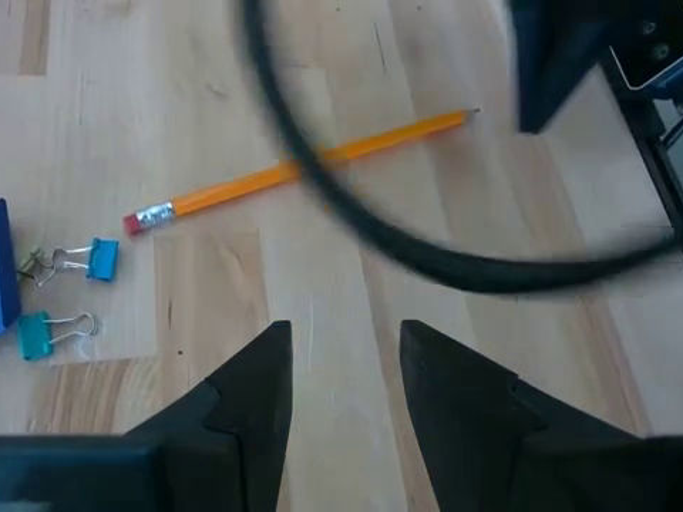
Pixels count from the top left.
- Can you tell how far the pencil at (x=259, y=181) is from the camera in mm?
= 203
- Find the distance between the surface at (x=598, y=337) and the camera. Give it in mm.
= 229
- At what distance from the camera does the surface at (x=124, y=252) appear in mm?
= 176
